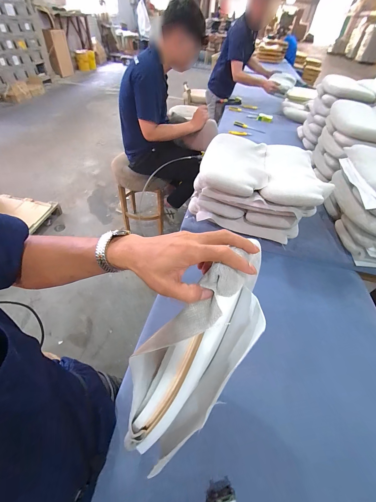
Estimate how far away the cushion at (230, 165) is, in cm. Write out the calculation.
Edges: (194, 181), (267, 180)
True size: about 29.7 cm
Size in the image = sqrt((267 - 194)^2 + (181 - 180)^2) = 73 px
Focal length: about 220 px
Distance = focal length * true size / size in the image = 220 * 29.7 / 73 = 89.5 cm
